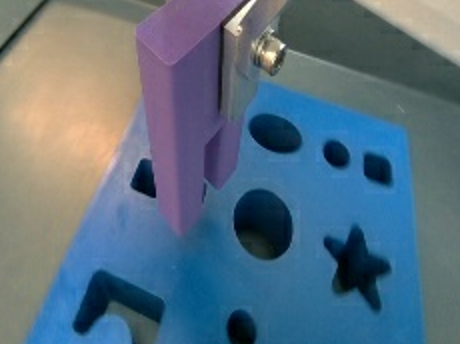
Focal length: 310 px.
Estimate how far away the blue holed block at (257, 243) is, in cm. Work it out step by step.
Actual size: about 23.9 cm
Edges: (75, 243), (415, 243)
Size in pixels = 415 - 75 = 340 px
Distance from the camera = focal length * actual size / size in pixels = 310 * 23.9 / 340 = 21.8 cm
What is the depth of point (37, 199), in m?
0.283
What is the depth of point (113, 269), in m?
0.205
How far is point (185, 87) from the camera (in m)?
0.119
